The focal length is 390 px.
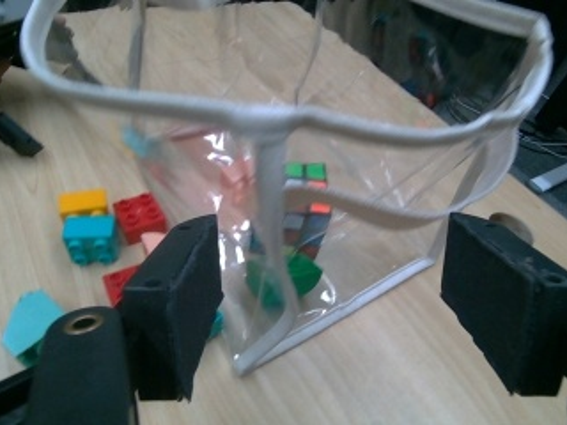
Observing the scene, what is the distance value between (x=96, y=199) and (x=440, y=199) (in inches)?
12.87

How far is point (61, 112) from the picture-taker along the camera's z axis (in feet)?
1.303

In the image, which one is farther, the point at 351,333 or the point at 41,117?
the point at 41,117

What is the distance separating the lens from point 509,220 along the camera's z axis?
0.403 meters

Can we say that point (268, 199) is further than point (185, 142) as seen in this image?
No

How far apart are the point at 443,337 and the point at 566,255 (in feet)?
0.633

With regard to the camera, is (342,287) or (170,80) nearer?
(342,287)

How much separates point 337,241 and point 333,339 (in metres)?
0.092

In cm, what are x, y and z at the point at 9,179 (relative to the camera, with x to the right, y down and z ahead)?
(-22.7, -2.7, 33.0)

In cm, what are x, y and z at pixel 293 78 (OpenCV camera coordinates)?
(1.4, -17.9, 51.5)

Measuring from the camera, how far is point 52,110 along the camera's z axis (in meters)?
0.396

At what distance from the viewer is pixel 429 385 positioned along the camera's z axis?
271 millimetres

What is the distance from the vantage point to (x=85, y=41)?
1.597 ft

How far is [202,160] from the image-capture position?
15.03 inches

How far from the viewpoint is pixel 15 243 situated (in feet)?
0.957

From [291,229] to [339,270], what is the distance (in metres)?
0.062

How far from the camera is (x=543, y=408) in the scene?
27.3 cm
